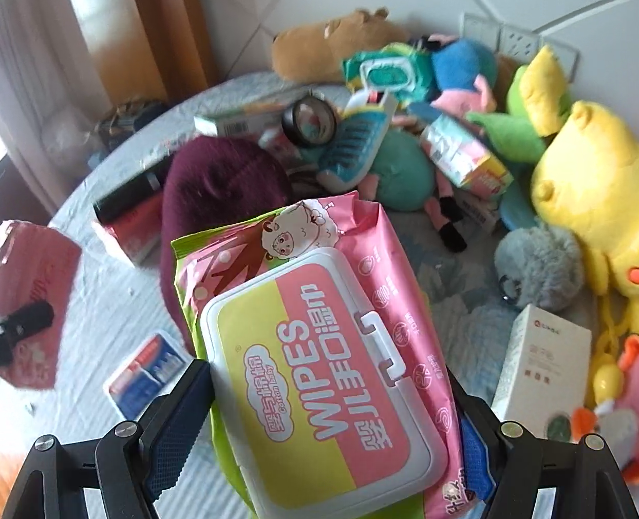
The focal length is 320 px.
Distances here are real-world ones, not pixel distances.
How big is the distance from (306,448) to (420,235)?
281 millimetres

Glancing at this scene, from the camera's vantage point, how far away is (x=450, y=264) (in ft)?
0.98

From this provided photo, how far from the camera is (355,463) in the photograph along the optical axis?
0.253 feet

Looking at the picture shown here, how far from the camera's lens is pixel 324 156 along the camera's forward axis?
30.4cm

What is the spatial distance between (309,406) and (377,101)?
281mm

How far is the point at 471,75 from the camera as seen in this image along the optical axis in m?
0.36

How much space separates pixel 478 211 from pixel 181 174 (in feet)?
1.01

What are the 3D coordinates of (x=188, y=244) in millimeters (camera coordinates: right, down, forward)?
(-60, -8, 137)

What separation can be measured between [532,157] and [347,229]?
31.8 centimetres

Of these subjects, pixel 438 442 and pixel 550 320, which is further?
pixel 550 320

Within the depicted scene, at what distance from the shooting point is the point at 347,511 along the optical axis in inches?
2.75

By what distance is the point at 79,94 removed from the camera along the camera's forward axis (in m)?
0.96

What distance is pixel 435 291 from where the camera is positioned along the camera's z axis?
11.21 inches

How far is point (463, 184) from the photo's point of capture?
26.4 cm

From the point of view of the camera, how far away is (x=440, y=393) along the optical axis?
0.275 ft

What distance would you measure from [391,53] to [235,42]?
0.50 metres

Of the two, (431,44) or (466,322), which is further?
(431,44)

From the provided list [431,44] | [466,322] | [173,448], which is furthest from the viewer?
[431,44]

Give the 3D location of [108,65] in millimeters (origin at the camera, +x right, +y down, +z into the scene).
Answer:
(-646, -611, 679)

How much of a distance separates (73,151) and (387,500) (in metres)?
1.43

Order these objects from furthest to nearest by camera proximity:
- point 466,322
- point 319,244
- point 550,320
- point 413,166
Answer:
point 413,166
point 466,322
point 550,320
point 319,244

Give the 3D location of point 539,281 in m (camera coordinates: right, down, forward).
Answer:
(0.184, 0.016, 0.220)

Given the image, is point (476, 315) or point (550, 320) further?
point (476, 315)
